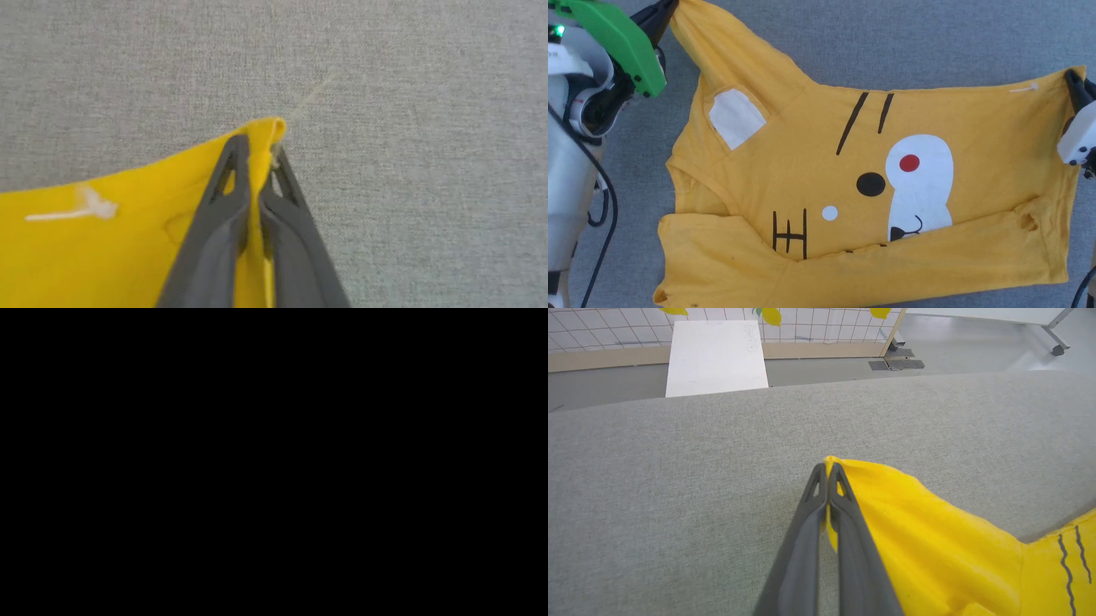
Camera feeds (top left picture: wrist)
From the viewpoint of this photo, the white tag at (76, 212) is 13.4 centimeters away.
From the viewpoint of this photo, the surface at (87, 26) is 15.7 centimeters away.
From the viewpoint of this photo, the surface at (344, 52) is 16.5 centimeters away.
